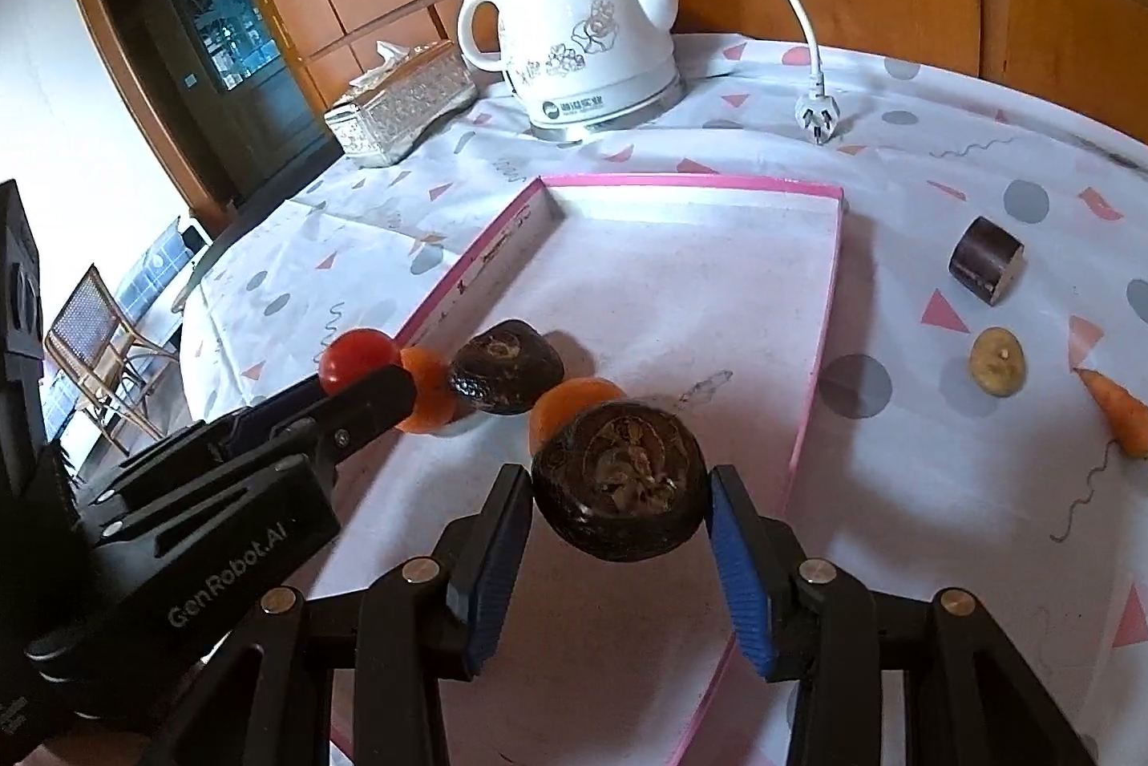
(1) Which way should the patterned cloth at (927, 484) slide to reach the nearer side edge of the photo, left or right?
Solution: right
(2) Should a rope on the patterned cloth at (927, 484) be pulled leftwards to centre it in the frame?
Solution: yes
